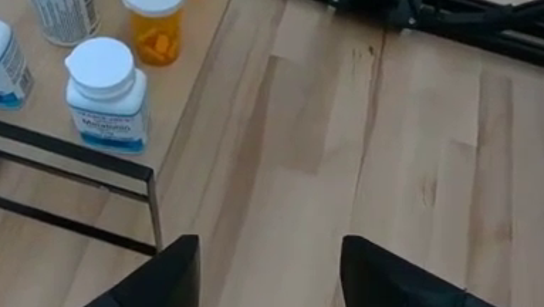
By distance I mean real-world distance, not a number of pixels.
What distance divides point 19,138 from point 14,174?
201mm

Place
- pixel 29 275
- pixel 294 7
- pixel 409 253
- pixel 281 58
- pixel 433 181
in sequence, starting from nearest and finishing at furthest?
1. pixel 29 275
2. pixel 409 253
3. pixel 433 181
4. pixel 281 58
5. pixel 294 7

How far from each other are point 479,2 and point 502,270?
391 millimetres

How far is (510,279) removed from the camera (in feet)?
1.683

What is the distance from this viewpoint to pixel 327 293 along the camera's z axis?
46.8 cm

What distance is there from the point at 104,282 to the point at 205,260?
0.101 metres

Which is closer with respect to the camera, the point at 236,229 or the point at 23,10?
the point at 23,10

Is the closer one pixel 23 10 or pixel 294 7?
pixel 23 10

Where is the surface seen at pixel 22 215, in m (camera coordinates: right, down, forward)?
(-0.256, 0.063, 0.448)

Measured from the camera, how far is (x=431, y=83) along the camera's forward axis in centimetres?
62.9

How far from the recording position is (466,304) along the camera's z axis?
0.239 feet

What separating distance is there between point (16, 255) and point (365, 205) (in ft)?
1.220

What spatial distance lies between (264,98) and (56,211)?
0.896 ft

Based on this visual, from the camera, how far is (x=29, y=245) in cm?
43.5

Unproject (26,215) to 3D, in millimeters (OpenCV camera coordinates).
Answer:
(-252, 63, 448)

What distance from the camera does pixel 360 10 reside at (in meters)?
0.654

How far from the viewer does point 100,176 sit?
0.313 m

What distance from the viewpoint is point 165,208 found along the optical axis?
481 millimetres

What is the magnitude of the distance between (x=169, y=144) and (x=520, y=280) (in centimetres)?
41.3

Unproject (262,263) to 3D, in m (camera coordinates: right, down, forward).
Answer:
(-0.011, 0.114, 0.471)

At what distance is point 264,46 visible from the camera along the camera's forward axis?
61.1cm

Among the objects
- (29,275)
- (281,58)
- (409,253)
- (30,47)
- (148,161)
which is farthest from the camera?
(281,58)

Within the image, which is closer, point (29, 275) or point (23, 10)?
point (23, 10)
